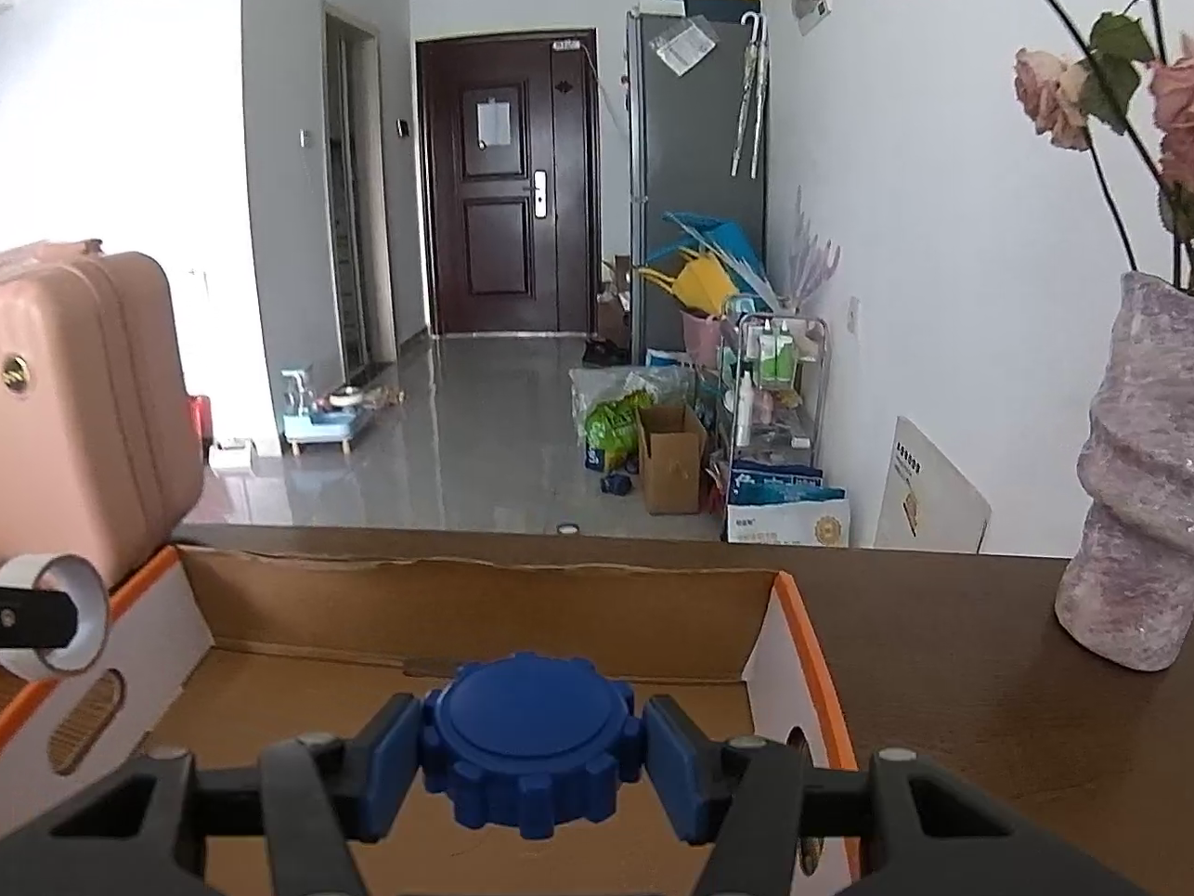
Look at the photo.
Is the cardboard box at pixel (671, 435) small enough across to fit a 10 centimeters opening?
Nope
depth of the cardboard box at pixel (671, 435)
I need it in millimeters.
2083 millimeters
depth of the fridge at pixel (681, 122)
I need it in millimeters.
2339 millimeters
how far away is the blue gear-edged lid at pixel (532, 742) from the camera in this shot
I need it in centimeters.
12.1 centimeters
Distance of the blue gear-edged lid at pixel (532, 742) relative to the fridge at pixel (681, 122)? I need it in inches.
113.3 inches
